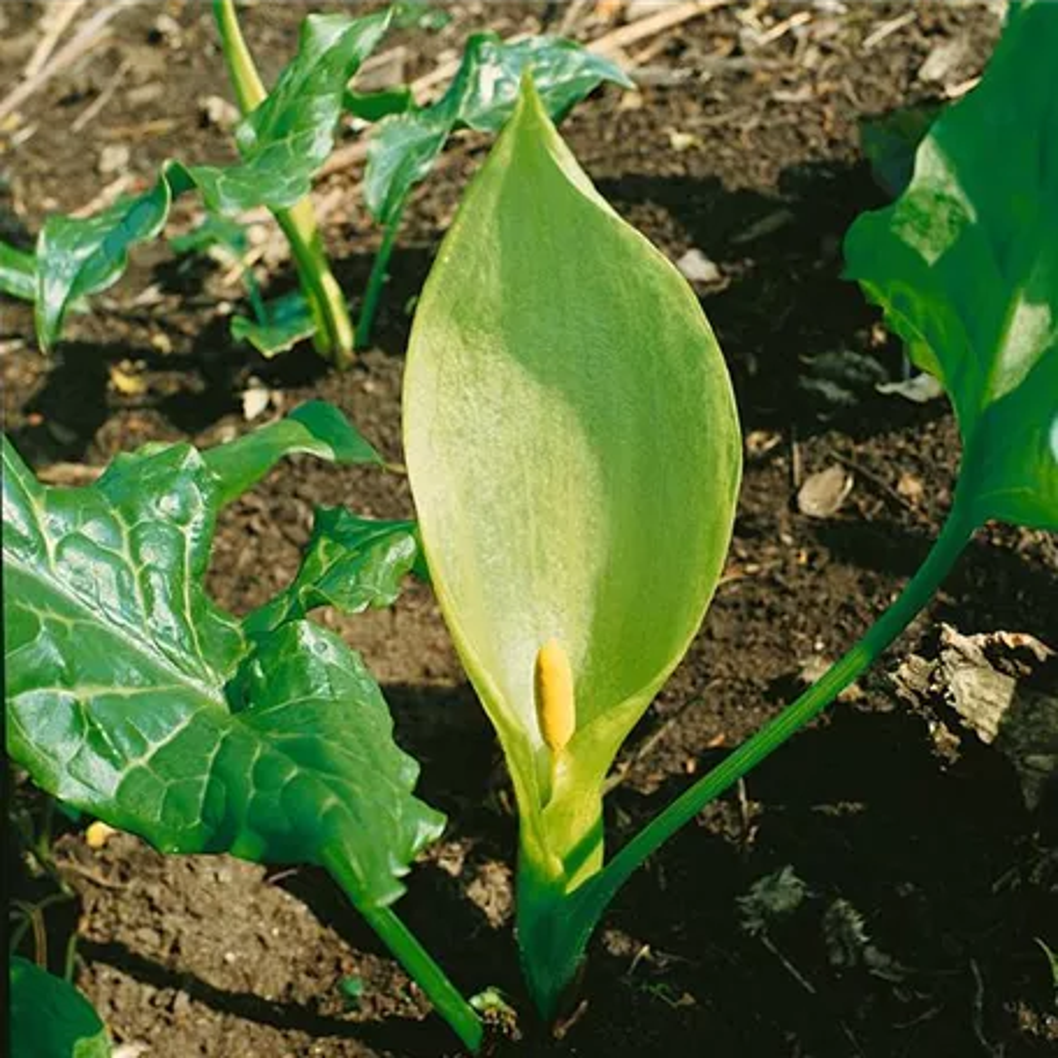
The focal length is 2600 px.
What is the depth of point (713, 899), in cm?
70.9
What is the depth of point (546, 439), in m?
0.65
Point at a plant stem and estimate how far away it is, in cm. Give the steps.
Location: (783, 722)
Endpoints: (578, 917), (973, 532)
Span in pixels = sqrt((973 - 578)**2 + (917 - 532)**2) = 552 px
Physical span ~ 13.5 cm
Depth = focal length * physical span / span in pixels = 2600 * 13.5 / 552 = 63.6 cm
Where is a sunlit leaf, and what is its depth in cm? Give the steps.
Location: (221, 189)
Endpoints: (40, 305), (388, 17)
Span in pixels = sqrt((388 - 40)**2 + (305 - 17)**2) = 452 px
Physical span ~ 13.2 cm
Depth = focal length * physical span / span in pixels = 2600 * 13.2 / 452 = 75.9 cm
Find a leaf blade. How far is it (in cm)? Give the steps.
Location: (476, 107)
Endpoints: (365, 175), (581, 47)
Span in pixels = sqrt((581 - 365)**2 + (175 - 47)**2) = 251 px
Physical span ~ 7.8 cm
Depth = focal length * physical span / span in pixels = 2600 * 7.8 / 251 = 80.8 cm
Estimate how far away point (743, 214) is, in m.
0.91
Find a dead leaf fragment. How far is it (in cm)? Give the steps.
Location: (915, 388)
Endpoints: (875, 388), (943, 388)
Span in pixels = 943 - 875 = 68 px
Physical span ~ 2.1 cm
Depth = focal length * physical span / span in pixels = 2600 * 2.1 / 68 = 80.3 cm
